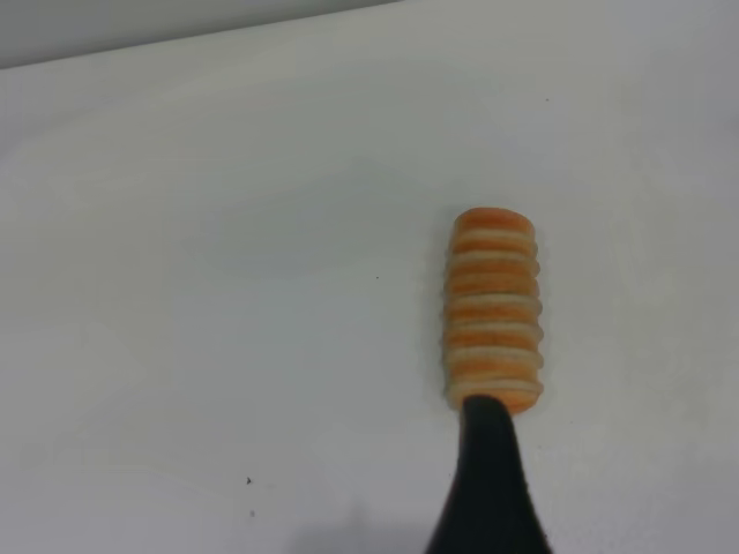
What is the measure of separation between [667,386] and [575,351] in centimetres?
6.3

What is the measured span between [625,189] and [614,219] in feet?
0.087

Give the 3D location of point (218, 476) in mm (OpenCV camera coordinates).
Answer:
(-106, 127, 474)

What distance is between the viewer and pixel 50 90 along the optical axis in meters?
0.598

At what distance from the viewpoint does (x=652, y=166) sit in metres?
0.536

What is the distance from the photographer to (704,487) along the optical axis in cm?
45.3

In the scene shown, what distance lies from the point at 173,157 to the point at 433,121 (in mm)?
208

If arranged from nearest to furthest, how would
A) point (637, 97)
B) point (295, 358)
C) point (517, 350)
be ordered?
1. point (517, 350)
2. point (295, 358)
3. point (637, 97)

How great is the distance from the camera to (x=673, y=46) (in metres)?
0.574

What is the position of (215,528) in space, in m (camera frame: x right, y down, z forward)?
(-0.105, 0.158, 0.462)

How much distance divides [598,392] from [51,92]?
0.496m

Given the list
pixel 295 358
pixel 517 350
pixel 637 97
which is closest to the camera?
pixel 517 350

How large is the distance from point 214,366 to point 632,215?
0.322 metres

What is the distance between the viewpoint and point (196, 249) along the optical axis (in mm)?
534

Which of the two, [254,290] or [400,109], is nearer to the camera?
[254,290]

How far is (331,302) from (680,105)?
1.022 feet

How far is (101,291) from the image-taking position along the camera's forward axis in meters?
0.527

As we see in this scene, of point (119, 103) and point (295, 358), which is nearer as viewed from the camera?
point (295, 358)

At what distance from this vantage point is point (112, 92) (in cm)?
59.2

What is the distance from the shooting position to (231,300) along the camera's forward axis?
1.699ft

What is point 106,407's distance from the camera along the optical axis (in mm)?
495

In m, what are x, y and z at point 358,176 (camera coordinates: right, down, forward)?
(-0.015, -0.085, 0.549)

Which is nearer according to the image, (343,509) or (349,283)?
(343,509)
